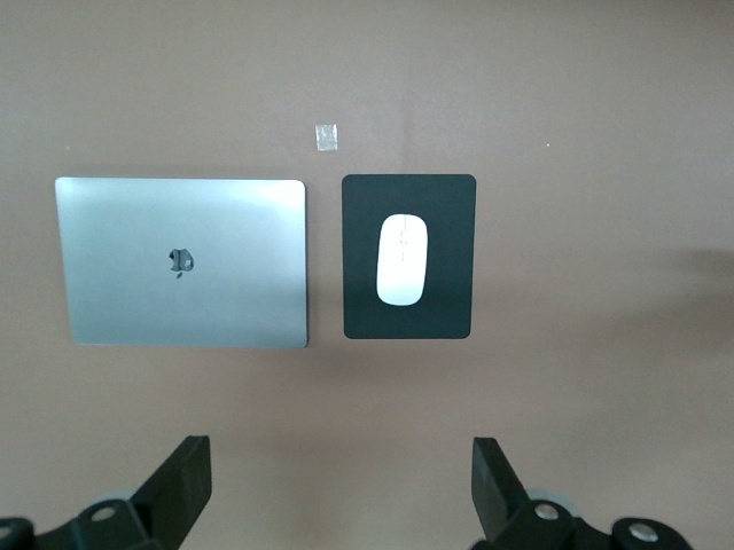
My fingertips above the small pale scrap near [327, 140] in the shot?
No
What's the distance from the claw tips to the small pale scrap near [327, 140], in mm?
433 mm
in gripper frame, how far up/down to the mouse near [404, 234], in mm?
84 mm up
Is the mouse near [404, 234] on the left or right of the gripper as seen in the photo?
Right
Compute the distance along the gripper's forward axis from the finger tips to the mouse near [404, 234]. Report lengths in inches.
15.5 in
